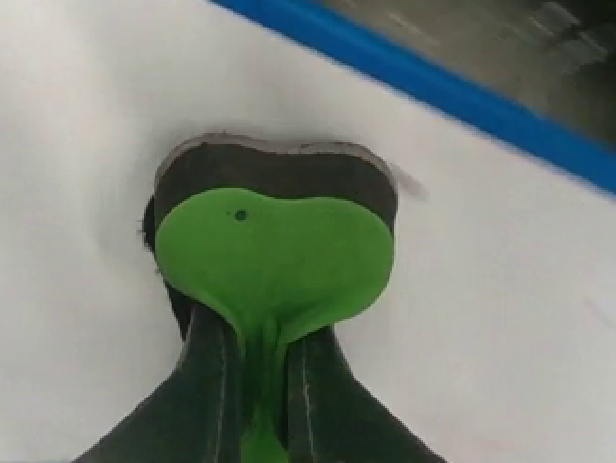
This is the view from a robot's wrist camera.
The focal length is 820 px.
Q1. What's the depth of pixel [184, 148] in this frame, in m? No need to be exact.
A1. Along the camera's viewing axis, pixel [184, 148] is 0.13 m out.

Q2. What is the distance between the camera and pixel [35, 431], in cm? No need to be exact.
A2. The distance from the camera to pixel [35, 431] is 17 cm.

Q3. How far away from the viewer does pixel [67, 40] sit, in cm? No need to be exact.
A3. From the viewpoint of this photo, pixel [67, 40] is 12 cm away.

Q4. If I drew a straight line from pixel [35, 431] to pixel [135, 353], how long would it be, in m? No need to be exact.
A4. The actual distance between pixel [35, 431] and pixel [135, 353] is close to 0.03 m.

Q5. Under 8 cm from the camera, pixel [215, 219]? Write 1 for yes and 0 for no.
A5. 0

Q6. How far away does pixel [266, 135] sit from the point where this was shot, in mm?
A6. Pixel [266, 135] has a depth from the camera of 131 mm.

